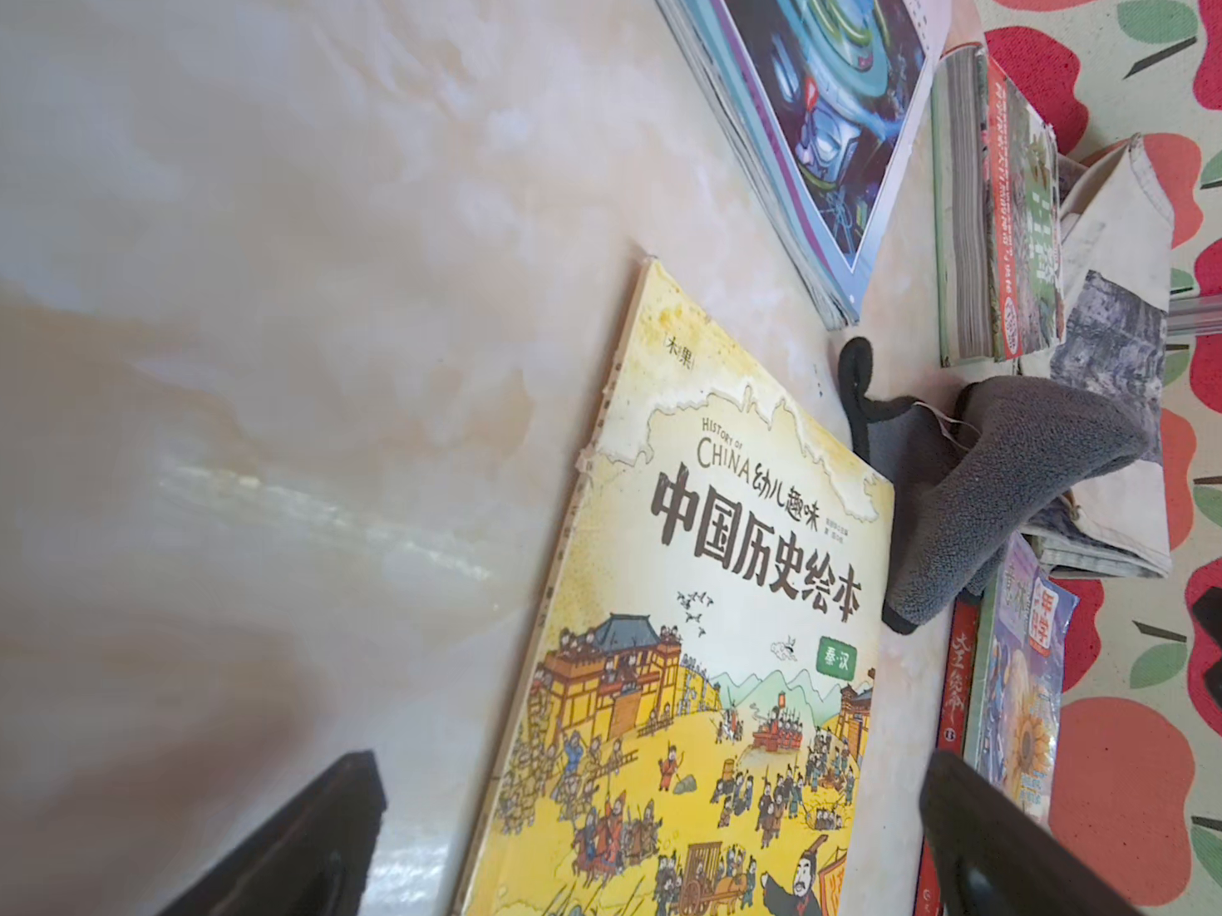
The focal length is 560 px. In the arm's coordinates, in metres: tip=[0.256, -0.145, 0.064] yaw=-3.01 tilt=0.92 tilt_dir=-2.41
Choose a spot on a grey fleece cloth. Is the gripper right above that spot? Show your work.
Grey fleece cloth: pixel (1056, 435)
Spot straight below the gripper: (488, 689)
Error right in the image ≈ 0.259 m
Error up in the image ≈ 0.059 m
Image right, in the arm's axes = (cos(yaw), sin(yaw)) = (cos(-3.01), sin(-3.01)) = (-0.991, -0.131)
Image up, in the arm's axes = (-sin(yaw), cos(yaw)) = (0.131, -0.991)
Move = error right * image right + error up * image up = 0.259 * (-0.991, -0.131) + 0.059 * (0.131, -0.991) = (-0.249, -0.092) m
New position = tip + move = (0.256, -0.145) + (-0.249, -0.092) = (0.007, -0.237) m
Length of the move = sqrt((-0.249)^2 + (-0.092)^2) = 0.265 m
Lined up (within 0.02 m)? 0.265 >= 0.02, so no
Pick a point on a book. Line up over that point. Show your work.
Book: pixel (674, 782)
Spot straight below the gripper: (488, 689)
Error right in the image ≈ 0.061 m
Error up in the image ≈ -0.044 m
Image right, in the arm's axes = (cos(yaw), sin(yaw)) = (cos(-3.01), sin(-3.01)) = (-0.991, -0.131)
Image up, in the arm's axes = (-sin(yaw), cos(yaw)) = (0.131, -0.991)
Move = error right * image right + error up * image up = 0.061 * (-0.991, -0.131) + (-0.044) * (0.131, -0.991) = (-0.066, 0.036) m
New position = tip + move = (0.256, -0.145) + (-0.066, 0.036) = (0.190, -0.109) m
Length of the move = sqrt((-0.066)^2 + 0.036^2) = 0.075 m
Lined up before moving (within 0.02 m)? 0.075 >= 0.02, so no
